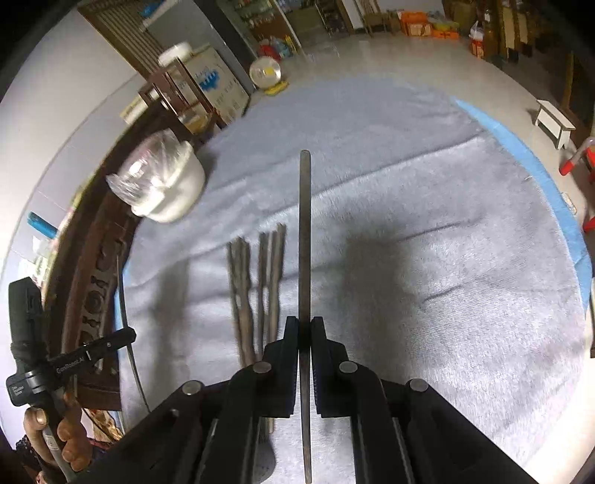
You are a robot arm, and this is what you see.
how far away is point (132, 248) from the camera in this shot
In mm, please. 470 mm, roughly.
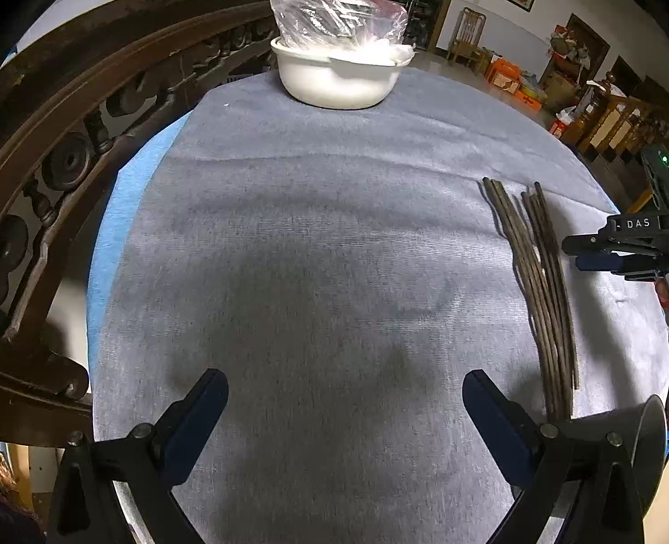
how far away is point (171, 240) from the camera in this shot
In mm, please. 184 mm, roughly.
